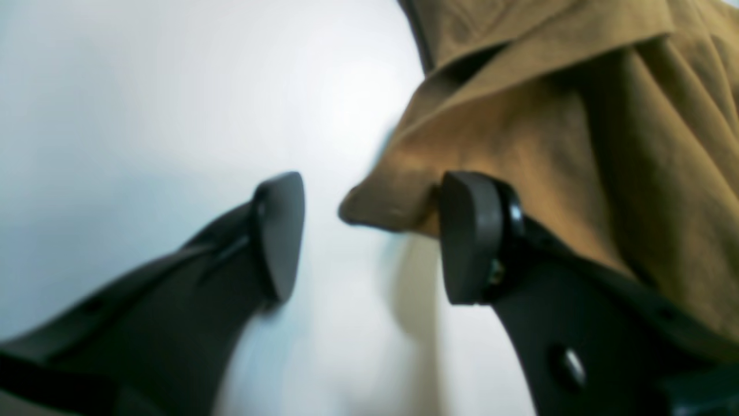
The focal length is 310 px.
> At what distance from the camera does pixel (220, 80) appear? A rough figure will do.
11 centimetres
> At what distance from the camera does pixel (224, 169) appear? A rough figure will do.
11 centimetres
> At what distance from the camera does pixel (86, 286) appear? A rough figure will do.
10 centimetres
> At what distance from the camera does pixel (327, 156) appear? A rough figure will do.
12 centimetres
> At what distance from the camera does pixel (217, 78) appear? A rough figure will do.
11 centimetres
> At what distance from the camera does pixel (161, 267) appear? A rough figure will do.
6 centimetres
